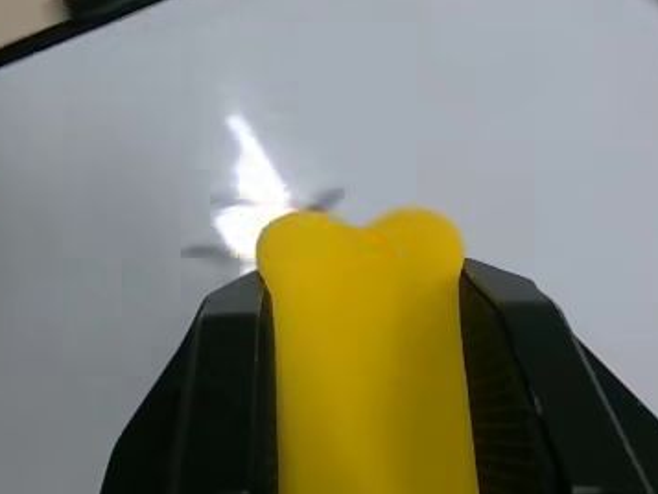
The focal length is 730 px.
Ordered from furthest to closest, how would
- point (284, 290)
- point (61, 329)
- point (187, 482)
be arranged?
1. point (61, 329)
2. point (284, 290)
3. point (187, 482)

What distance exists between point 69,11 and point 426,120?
0.242ft

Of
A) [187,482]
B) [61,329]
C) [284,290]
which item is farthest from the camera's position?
[61,329]

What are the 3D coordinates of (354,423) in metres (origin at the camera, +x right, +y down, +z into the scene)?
(0.003, 0.021, 0.086)

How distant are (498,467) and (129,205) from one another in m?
0.079

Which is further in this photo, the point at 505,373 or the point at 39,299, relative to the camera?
the point at 39,299

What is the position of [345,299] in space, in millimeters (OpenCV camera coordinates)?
(2, 7, 92)

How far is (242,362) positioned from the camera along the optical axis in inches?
3.03

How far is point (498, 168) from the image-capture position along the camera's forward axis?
133 millimetres

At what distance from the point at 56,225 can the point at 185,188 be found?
2.3 cm

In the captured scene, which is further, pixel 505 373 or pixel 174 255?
pixel 174 255

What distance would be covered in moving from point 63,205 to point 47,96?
0.079 feet

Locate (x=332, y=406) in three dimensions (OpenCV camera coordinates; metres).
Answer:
(0.000, 0.019, 0.086)

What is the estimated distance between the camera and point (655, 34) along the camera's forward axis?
14.6 centimetres

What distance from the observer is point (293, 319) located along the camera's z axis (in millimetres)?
90

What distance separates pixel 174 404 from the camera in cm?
7.4

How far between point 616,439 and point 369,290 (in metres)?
0.035

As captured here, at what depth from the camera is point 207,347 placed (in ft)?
0.261

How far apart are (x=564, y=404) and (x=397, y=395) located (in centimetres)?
2.3

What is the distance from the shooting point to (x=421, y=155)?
5.27 inches

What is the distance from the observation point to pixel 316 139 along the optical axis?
134 mm

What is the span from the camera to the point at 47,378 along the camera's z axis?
0.369 feet

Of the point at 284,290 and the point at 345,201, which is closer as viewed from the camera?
the point at 284,290
